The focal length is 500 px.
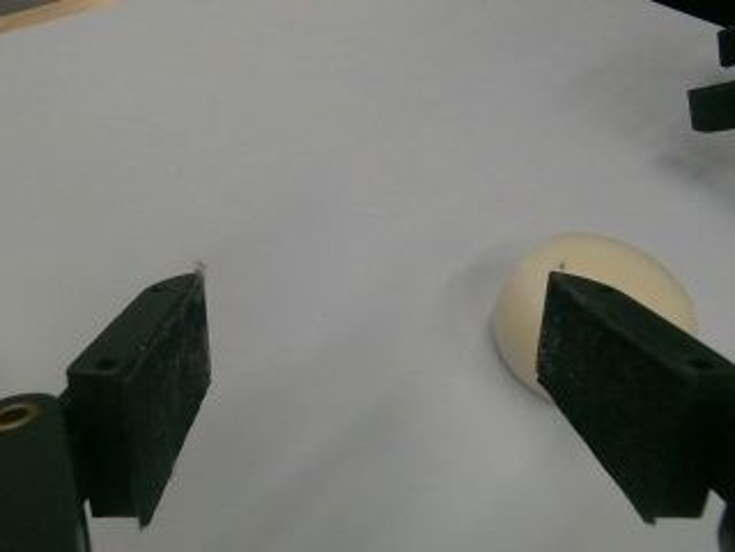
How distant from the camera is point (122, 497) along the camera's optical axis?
67 millimetres

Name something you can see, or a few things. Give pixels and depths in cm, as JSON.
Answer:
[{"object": "puck", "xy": [591, 258], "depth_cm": 19.0}]

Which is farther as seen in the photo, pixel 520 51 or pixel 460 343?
pixel 520 51

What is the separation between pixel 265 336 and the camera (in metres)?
0.194

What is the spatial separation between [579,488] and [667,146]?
0.224 meters

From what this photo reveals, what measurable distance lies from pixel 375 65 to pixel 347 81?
0.093 ft

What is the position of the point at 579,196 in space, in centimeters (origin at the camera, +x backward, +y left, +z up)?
(-26.9, -10.9, 4.1)

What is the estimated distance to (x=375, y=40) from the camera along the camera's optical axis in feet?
1.163

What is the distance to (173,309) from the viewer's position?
0.271ft

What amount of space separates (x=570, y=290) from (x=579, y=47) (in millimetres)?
347

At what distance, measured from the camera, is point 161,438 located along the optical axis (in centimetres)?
7.6

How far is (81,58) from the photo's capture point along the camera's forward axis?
30.4 cm

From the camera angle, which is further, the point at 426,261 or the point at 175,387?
the point at 426,261

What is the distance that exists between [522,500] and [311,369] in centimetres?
8.4

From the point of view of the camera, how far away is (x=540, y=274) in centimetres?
18.5

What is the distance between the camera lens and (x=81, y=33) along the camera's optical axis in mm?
322

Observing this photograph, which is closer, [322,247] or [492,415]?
[492,415]

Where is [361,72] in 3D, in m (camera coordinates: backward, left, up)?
(-0.325, 0.004, 0.133)
